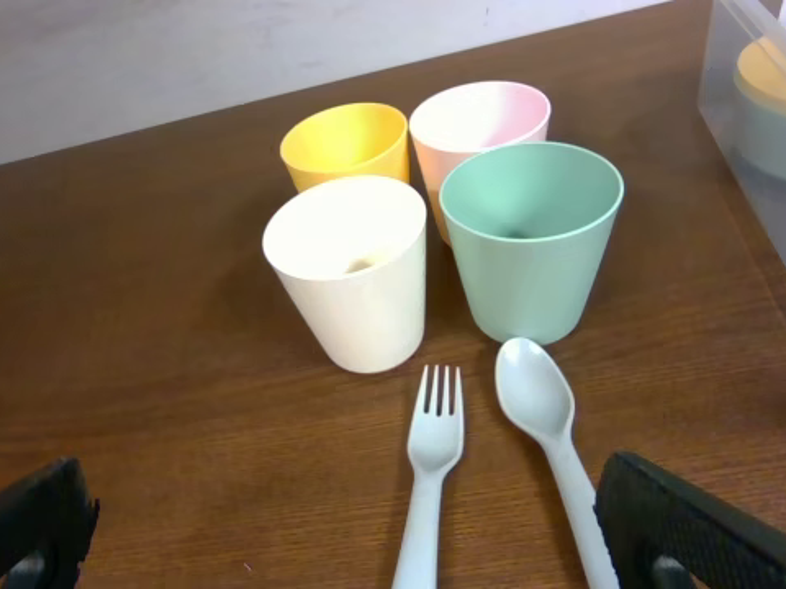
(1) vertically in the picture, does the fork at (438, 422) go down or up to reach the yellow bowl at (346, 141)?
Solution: Up.
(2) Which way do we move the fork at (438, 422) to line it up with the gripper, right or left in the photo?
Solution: Left.
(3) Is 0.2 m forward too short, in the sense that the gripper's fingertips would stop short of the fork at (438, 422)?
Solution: No.
